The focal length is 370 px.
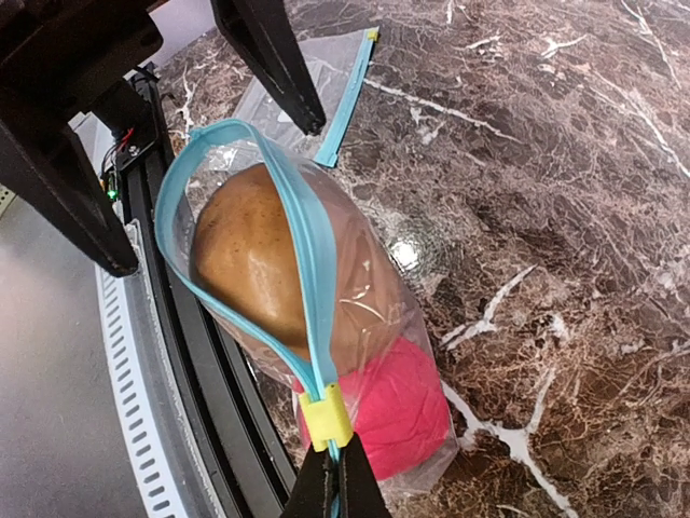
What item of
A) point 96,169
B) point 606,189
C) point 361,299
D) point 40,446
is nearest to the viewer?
point 361,299

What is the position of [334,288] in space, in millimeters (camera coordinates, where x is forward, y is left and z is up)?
(93, 0, -7)

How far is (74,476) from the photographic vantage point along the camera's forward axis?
22.9 cm

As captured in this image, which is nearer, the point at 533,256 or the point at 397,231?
the point at 533,256

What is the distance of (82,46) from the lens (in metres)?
0.09

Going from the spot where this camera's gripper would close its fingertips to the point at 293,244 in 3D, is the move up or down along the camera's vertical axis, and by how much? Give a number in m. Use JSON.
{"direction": "up", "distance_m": 0.056}

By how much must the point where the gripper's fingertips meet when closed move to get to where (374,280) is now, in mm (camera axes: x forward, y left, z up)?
(13, -11, 46)

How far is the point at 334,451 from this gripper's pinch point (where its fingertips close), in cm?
1.7

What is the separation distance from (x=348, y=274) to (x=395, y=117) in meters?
0.22

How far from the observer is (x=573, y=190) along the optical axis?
204mm

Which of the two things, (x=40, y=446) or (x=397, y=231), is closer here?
(x=397, y=231)

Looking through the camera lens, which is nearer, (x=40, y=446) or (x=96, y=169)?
(x=40, y=446)

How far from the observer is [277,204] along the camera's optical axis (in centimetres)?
10.6

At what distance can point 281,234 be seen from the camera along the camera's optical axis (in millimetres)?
101

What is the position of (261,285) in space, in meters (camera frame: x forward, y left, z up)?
(0.099, 0.020, -0.007)

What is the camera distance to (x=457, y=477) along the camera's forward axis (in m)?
0.16

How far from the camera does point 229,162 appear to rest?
32.0 cm

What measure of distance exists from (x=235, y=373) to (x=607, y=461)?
0.757 ft

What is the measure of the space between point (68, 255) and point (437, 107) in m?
0.43

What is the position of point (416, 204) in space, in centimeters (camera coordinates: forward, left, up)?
(23.9, -5.4, 3.7)

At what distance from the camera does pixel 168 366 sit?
0.24 metres

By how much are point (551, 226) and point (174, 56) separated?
2.009ft

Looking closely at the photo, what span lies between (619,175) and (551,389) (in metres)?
0.15

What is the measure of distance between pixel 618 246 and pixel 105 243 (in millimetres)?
251

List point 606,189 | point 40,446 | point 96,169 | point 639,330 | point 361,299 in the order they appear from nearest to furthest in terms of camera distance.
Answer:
point 361,299 < point 639,330 < point 606,189 < point 40,446 < point 96,169

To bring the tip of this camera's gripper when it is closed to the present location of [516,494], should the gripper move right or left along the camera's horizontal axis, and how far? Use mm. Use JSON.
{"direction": "right", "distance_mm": 92}

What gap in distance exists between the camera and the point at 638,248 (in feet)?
0.57
